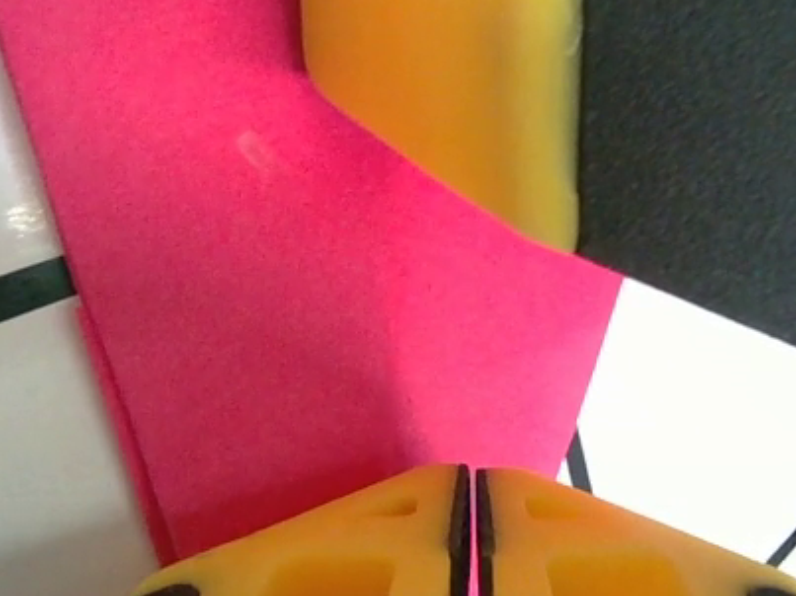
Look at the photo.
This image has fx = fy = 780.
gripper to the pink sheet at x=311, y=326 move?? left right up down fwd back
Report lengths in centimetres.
Travel 1.9 centimeters left, 2.2 centimeters up and 0.5 centimeters forward.
